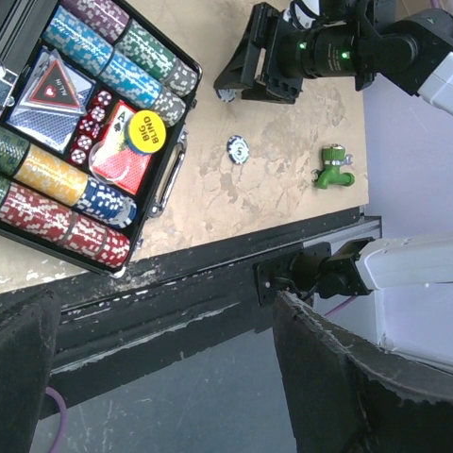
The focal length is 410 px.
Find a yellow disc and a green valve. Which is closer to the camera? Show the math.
Yellow disc: at (147, 127), depth ≈ 48.1 cm
Green valve: at (336, 158), depth ≈ 74.2 cm
Compare the depths: 48.1 < 74.2
Answer: yellow disc
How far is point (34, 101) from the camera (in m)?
0.40
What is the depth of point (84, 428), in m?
0.48
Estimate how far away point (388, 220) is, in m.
0.87
